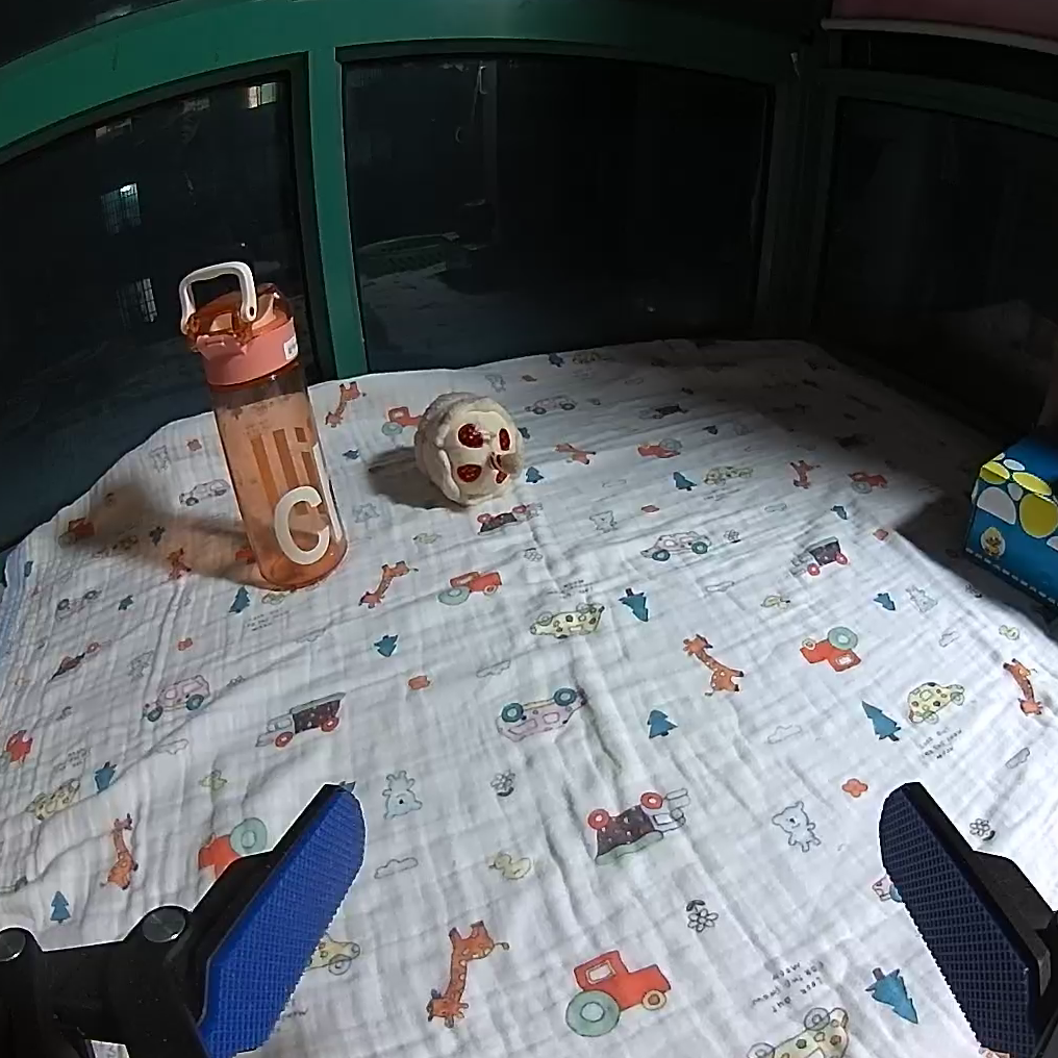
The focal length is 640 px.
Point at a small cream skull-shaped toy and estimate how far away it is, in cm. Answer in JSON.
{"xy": [464, 435], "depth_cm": 47.0}
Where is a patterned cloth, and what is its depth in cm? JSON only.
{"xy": [621, 989], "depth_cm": 23.5}
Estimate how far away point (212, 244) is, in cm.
44.1
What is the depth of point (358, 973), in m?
0.232
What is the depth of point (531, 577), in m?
0.443
